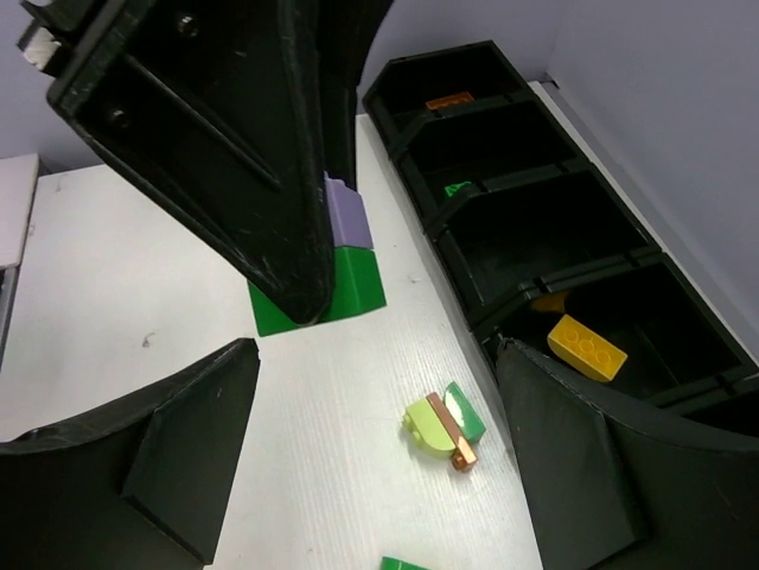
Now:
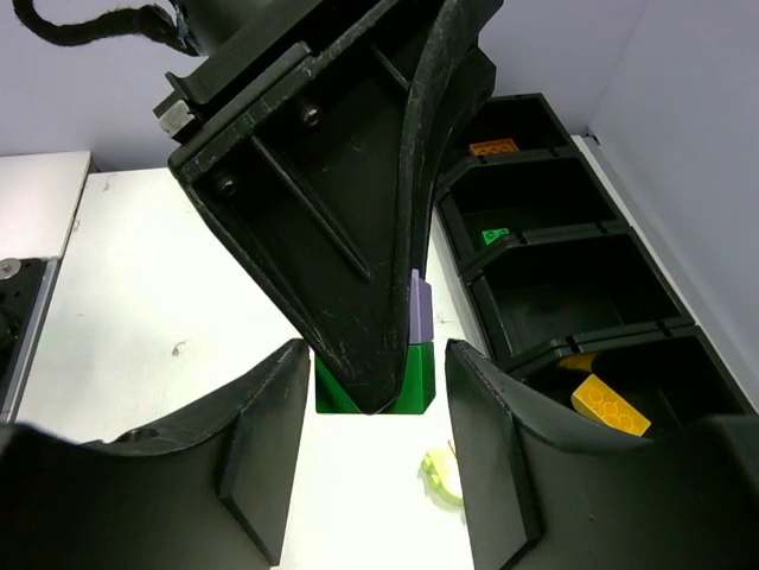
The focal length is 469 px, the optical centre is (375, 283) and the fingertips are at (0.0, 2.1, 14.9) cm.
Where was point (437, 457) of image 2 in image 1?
[416, 413]
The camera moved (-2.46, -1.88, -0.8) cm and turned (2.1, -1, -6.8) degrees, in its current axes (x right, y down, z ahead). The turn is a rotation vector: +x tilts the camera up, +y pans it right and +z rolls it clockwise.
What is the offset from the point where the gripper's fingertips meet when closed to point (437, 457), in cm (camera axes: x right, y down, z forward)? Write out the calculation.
In image 1: (416, 413)
Lens distortion: small
Corrected for the turn = (416, 413) rotated by (-2.1, 1, 6.8) degrees = (408, 436)
Disparity in x = 408 - 437 = -29 px
Pixels from centre = 408 - 375 = 33 px
Depth = (focal length * move right - pixels from centre * move ahead) / disparity = (469 * (-2.46) - 33 * (-0.8)) / (-29) = (-1153.74 - (-26.4)) / (-29) = -1127.34 / (-29) = 38.9 cm
Right of the camera = (x - centre x) * depth / focal length = (437 - 375) * 38.9 / 469 = 5.1 cm
Down from the camera = (y - centre y) * depth / focal length = (457 - 283) * 38.9 / 469 = 14.4 cm
Offset = (right, down, depth) - fingertips = (5.1, 14.4, 38.9) - (0.0, 2.1, 14.9) = (5.1, 12.3, 24.0) cm
Between the fingers? no
